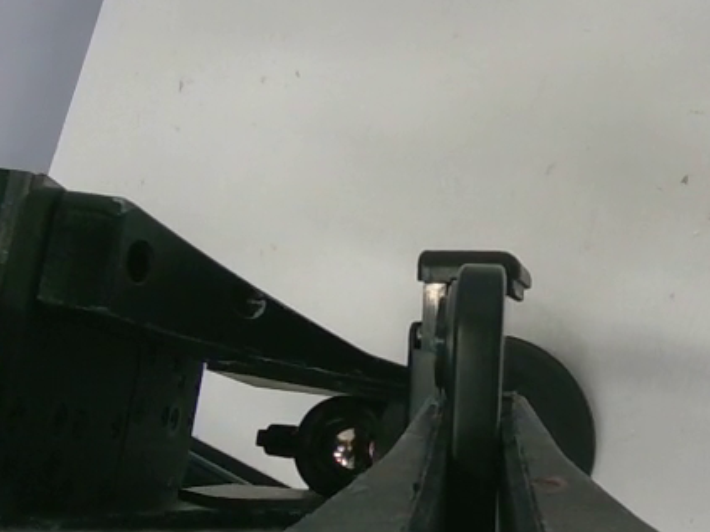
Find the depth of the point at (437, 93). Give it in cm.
Close to 46.4 cm.
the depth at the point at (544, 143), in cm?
About 40.7 cm from the camera.
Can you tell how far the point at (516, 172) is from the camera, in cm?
Roughly 41.5 cm from the viewpoint.
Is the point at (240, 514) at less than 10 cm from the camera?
No
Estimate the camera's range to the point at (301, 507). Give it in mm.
179 mm from the camera.
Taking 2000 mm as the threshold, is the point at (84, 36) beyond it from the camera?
No
